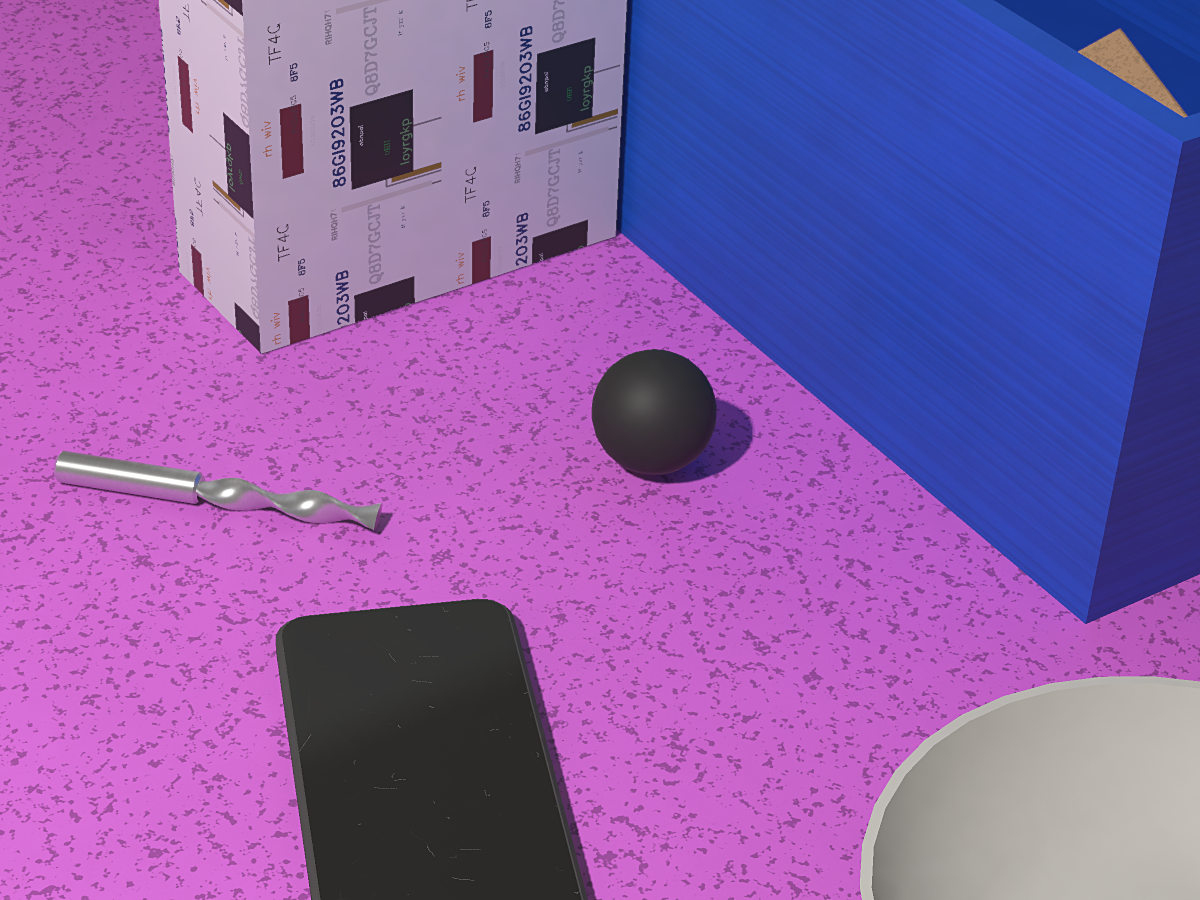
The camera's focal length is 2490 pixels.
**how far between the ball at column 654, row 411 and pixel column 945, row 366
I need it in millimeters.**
94

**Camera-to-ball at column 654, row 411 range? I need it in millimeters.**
796

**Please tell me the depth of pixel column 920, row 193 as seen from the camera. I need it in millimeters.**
776

